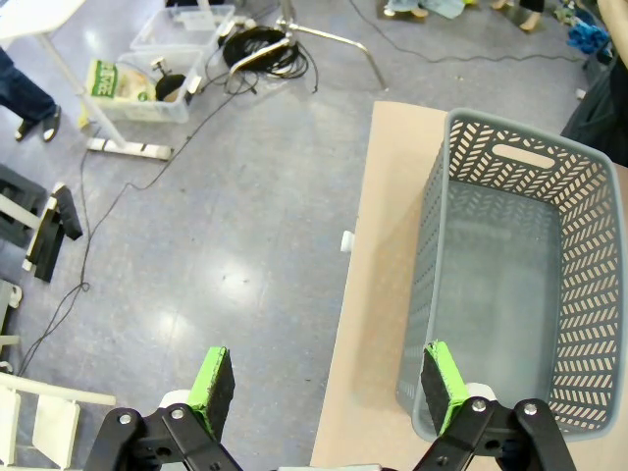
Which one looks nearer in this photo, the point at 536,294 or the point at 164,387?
the point at 536,294

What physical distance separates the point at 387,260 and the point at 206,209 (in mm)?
1145

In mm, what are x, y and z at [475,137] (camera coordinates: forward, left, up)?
(347, -174, 108)

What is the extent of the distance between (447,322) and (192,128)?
1.51 meters

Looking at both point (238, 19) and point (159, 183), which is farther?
point (238, 19)

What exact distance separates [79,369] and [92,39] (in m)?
2.27

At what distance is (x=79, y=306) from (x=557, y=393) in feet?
5.37

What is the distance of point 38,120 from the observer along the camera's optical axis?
65.62 inches

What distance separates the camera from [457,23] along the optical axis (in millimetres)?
1722

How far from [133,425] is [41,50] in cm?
340.1

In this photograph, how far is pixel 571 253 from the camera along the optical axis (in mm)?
365

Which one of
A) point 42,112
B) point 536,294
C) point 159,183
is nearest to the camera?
point 536,294

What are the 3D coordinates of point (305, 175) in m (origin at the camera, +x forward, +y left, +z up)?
(1.436, 0.031, 0.255)

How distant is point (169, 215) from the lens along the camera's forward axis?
1.42 meters

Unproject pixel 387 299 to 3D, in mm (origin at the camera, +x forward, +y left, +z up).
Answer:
(389, -82, -69)

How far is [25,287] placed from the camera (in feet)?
4.43

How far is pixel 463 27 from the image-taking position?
1.71 metres

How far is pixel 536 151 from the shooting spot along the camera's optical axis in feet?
1.09

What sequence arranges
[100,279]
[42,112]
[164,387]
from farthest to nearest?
[42,112] → [100,279] → [164,387]

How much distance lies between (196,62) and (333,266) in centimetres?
115.2

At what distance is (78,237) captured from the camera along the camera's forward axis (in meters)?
1.42

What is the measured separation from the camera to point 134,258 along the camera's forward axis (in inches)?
53.66

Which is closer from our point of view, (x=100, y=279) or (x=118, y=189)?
(x=100, y=279)
